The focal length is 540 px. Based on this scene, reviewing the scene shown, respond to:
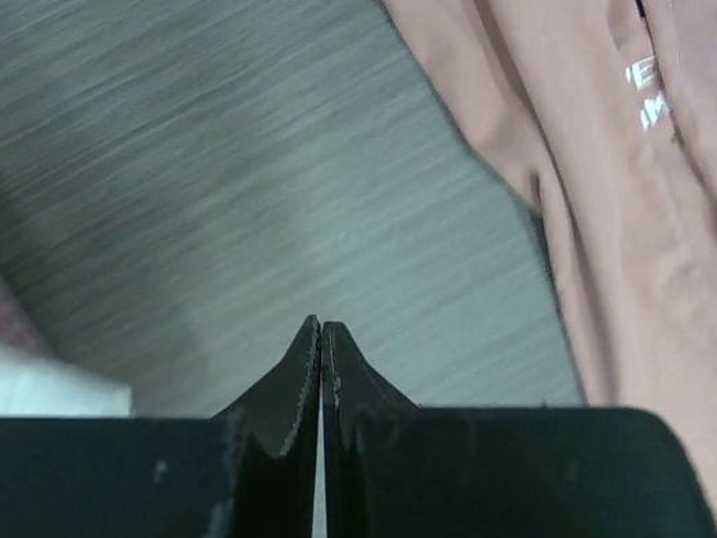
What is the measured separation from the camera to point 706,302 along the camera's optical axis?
304 mm

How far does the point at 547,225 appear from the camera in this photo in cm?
28.7

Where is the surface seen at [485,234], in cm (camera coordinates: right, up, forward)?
(6.9, 1.9, 29.5)

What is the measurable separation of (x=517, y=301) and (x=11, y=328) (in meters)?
0.257

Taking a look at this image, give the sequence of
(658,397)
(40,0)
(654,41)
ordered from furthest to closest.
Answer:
(658,397), (654,41), (40,0)

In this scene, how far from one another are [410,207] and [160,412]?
179mm

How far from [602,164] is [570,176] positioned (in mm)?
17

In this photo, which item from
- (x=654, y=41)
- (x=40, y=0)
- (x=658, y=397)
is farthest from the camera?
(x=658, y=397)

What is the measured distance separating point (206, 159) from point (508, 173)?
0.155m

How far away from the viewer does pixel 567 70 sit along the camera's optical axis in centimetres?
26.1

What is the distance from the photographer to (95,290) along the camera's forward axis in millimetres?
278

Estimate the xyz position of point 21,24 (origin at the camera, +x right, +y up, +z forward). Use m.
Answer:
(-0.159, 0.116, 0.244)

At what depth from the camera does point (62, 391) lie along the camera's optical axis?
0.189 metres

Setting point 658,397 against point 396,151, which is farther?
point 658,397

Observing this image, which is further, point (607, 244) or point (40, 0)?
point (607, 244)

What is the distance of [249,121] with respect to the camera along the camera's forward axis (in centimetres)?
26.7

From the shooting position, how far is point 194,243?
0.278 metres

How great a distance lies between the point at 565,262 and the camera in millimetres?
294

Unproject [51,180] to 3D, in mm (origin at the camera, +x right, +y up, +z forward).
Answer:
(-154, 44, 262)

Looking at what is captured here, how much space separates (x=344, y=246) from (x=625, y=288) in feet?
0.506

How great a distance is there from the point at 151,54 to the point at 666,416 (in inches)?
13.72

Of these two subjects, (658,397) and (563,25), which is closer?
(563,25)

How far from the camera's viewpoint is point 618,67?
268 millimetres
